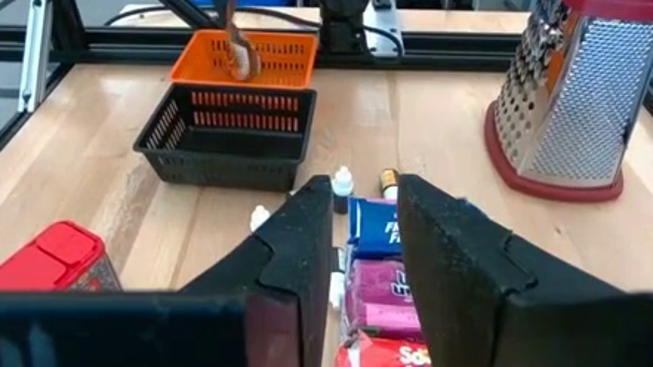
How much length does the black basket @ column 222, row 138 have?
16.7 cm
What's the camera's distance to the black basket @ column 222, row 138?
51.9 cm
